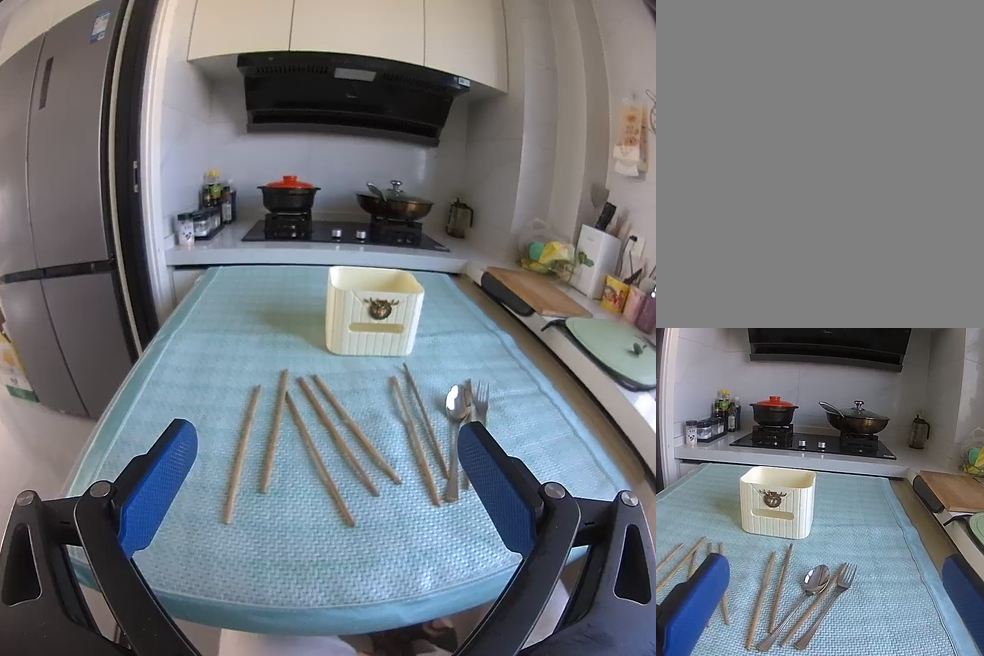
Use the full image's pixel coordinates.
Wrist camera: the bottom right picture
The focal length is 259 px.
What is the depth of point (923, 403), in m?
1.469
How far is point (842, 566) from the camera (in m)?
0.482
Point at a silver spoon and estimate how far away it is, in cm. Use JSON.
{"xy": [816, 580], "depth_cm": 41.4}
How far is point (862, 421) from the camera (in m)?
1.133
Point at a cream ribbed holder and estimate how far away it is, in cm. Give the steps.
Pixel: (778, 507)
Opposite edges: (740, 499), (813, 505)
Size in pixels = √((813 − 740)² + (505 − 499)²) = 73 px
Real size ≈ 15.9 cm
Depth = focal length × real size ÷ size in pixels = 259 × 15.9 ÷ 73 = 56.4 cm
